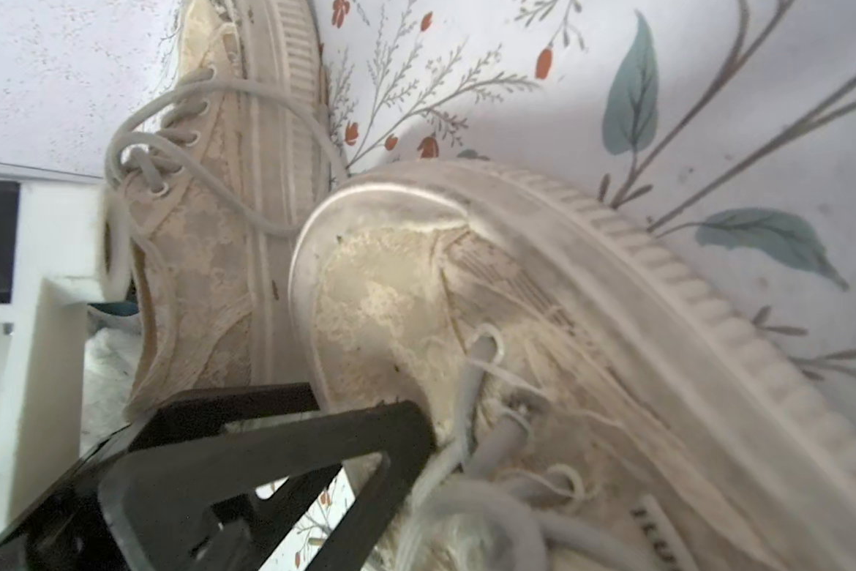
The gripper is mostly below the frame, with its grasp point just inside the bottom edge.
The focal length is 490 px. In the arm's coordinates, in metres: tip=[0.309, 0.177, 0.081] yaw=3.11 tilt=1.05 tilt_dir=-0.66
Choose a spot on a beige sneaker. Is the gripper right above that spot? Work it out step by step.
Beige sneaker: at (572, 369)
Going straight down, the gripper lands at: (588, 489)
Gap right in the image ≈ 0.017 m (measured in the arm's xy plane; from this camera angle, the point appears left of the landing spot)
Gap up in the image ≈ 0.034 m
Image right, in the arm's axes = (cos(yaw), sin(yaw)) = (cos(3.11), sin(3.11)) = (-1.000, 0.032)
Image up, in the arm's axes = (-sin(yaw), cos(yaw)) = (-0.032, -1.000)
Move = gap right × image right + gap up × image up = 0.017 × (-1.000, 0.032) + 0.034 × (-0.032, -1.000) = (-0.018, -0.033) m
Target = tip + move = (0.309, 0.177) + (-0.018, -0.033) = (0.291, 0.144) m
Length of the move = √((-0.018)² + (-0.033)²) = 0.038 m
Lined up (within 0.02 m)? 0.038 ≥ 0.02, so no
